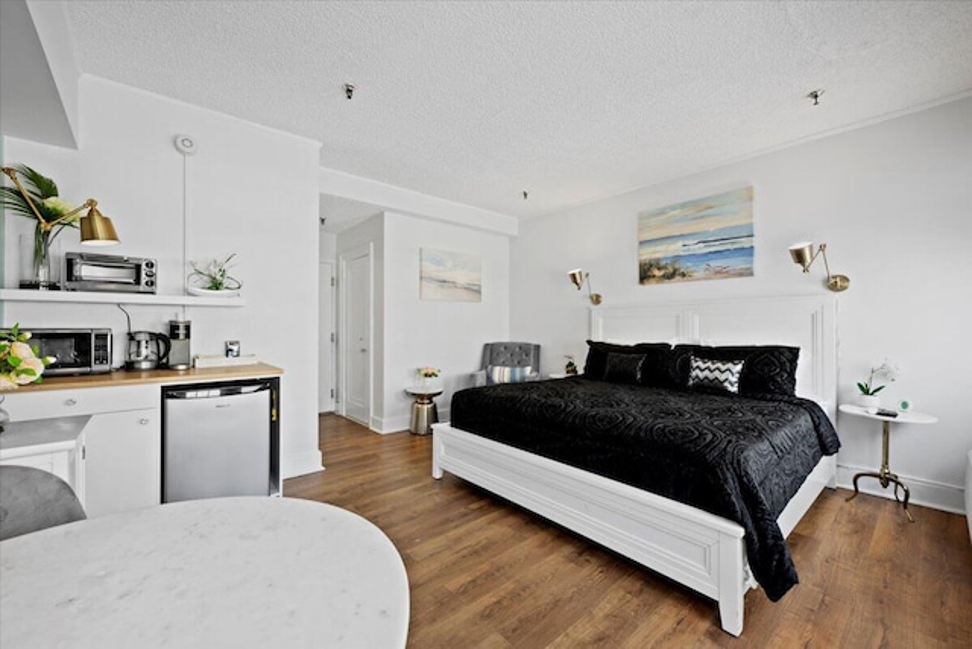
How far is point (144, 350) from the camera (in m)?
2.660
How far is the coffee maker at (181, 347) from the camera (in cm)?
272.5
